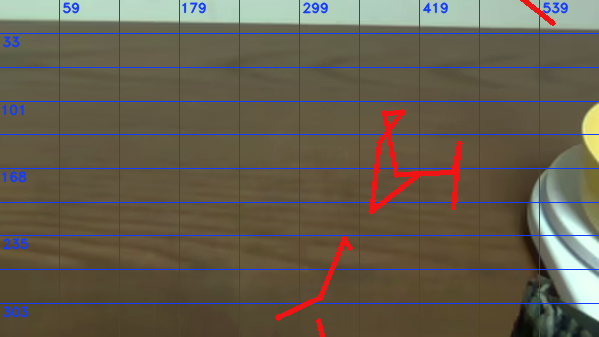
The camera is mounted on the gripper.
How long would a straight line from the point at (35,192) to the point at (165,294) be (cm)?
12.9
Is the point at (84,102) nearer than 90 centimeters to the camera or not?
yes
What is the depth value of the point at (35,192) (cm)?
36.6
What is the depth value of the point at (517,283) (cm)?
32.8
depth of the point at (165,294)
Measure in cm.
30.7
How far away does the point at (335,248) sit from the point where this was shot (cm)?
34.2
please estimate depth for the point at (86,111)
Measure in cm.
44.9
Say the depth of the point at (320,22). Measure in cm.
60.4
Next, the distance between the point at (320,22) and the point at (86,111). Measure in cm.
27.2
